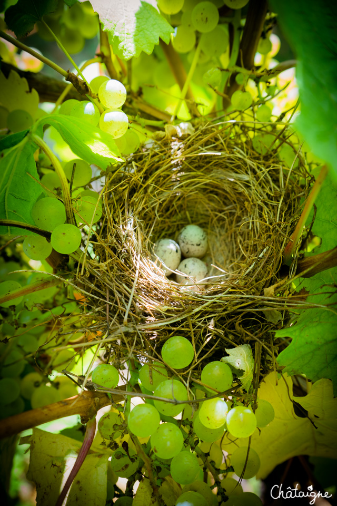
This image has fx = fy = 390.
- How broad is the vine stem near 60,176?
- I'd put it at 0.3 centimeters.
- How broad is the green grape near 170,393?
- I'd put it at 1.4 centimeters.
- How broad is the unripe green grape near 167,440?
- I'd put it at 1.4 centimeters.
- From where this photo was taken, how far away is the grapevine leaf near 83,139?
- 16.2 centimeters, roughly.
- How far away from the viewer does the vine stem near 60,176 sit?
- The depth is 16.0 centimeters.
